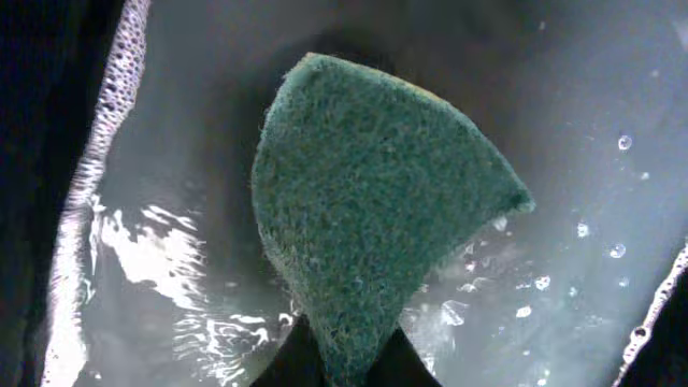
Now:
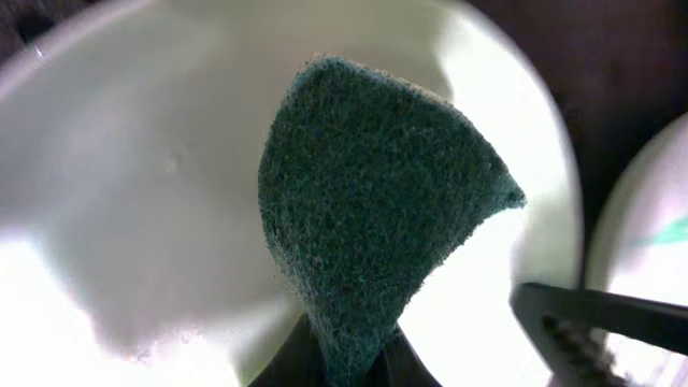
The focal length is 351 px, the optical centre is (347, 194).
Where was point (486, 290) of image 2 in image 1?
out of view
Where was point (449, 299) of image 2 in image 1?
out of view
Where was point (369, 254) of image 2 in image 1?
moved
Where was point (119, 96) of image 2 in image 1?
out of view
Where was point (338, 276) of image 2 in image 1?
moved
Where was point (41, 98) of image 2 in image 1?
out of view
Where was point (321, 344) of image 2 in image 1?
on the gripper
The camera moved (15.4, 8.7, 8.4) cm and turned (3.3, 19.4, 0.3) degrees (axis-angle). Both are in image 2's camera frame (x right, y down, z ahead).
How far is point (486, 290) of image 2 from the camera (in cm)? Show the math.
In image 1: out of view, so can't triangulate
Depth by eye ≈ 13.3 cm
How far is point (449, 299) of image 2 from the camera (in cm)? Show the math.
In image 1: out of view, so can't triangulate
Depth by eye ≈ 12.8 cm
